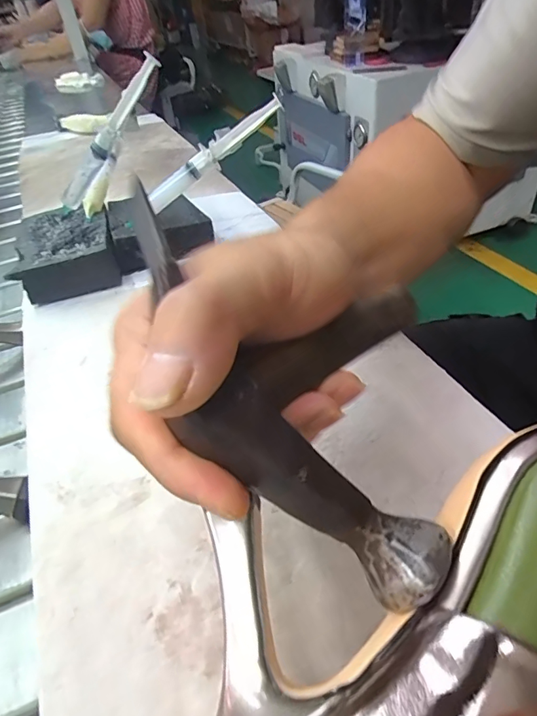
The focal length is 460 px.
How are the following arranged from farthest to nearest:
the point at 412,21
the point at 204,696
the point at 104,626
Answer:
the point at 412,21, the point at 104,626, the point at 204,696

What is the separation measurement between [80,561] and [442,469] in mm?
183

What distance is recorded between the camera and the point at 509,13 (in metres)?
0.260

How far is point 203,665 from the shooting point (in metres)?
0.177

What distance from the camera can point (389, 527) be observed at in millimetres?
139

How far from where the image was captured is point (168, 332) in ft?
0.401

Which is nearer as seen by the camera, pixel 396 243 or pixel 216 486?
pixel 216 486

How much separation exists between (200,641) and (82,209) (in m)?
0.386

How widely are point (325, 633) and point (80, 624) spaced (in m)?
0.103

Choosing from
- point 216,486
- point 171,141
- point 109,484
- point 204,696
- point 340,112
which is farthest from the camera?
point 340,112

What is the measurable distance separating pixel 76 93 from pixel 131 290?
4.193 feet

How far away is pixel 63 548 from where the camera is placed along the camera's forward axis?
217 millimetres

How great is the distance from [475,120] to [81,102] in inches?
55.97

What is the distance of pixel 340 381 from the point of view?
0.546 feet

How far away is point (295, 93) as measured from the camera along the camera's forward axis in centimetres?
180.2

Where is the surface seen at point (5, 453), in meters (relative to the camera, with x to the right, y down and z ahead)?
(-0.194, 0.070, 0.336)

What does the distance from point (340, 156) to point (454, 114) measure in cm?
125.3

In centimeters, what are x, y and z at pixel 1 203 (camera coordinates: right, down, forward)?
(-43.4, -25.1, 74.1)

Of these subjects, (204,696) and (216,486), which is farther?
(204,696)

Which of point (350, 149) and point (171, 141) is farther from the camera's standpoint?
point (350, 149)

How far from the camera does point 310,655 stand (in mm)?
178

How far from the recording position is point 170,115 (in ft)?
7.722

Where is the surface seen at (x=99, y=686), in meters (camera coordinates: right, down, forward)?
(-0.065, 0.126, 0.174)
